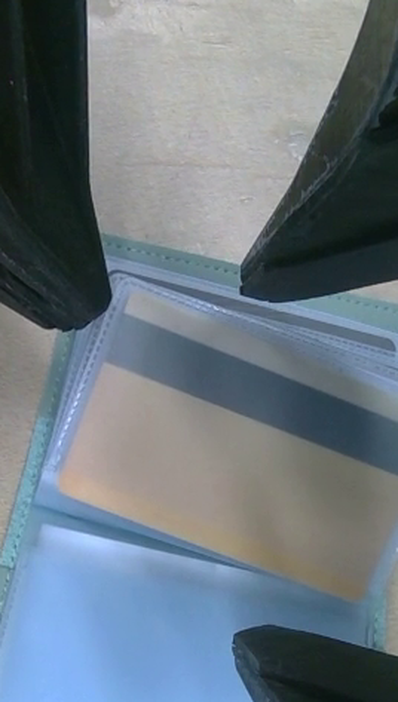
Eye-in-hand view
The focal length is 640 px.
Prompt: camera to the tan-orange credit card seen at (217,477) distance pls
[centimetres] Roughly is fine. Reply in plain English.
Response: Approximately 16 centimeters.

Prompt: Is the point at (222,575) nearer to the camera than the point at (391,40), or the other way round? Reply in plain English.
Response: The point at (391,40) is closer.

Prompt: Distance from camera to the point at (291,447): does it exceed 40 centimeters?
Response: no

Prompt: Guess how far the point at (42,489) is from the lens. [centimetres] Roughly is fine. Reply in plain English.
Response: Somewhere near 16 centimeters.

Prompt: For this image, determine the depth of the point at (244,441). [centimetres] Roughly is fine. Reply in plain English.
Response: About 16 centimeters.

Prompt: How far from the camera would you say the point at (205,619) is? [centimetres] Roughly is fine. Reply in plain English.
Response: Its depth is about 16 centimeters.

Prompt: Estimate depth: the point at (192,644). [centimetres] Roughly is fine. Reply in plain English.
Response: The camera is 15 centimeters from the point at (192,644).

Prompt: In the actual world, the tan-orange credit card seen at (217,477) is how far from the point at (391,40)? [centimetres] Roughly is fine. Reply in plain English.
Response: Around 11 centimeters, point to point.

